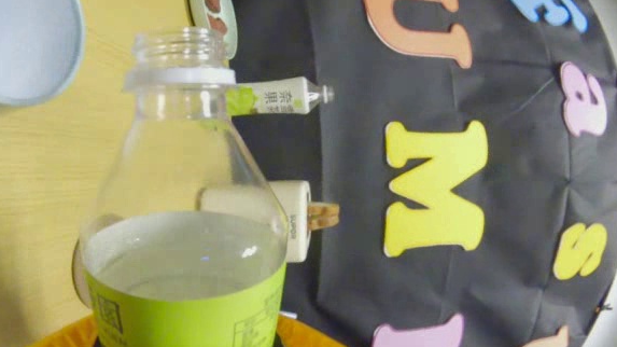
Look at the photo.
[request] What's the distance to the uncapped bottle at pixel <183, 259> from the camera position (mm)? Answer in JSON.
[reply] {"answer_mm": 85}
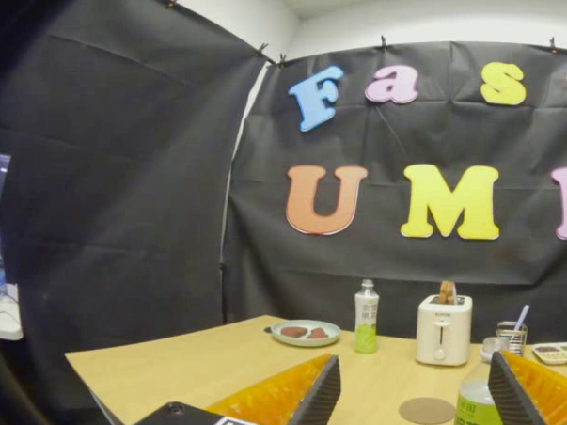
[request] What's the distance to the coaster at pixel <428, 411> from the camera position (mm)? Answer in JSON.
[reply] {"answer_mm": 337}
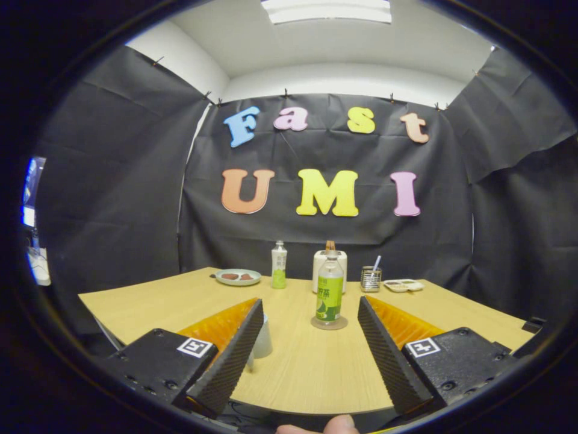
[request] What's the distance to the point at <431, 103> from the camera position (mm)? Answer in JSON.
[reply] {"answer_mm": 992}
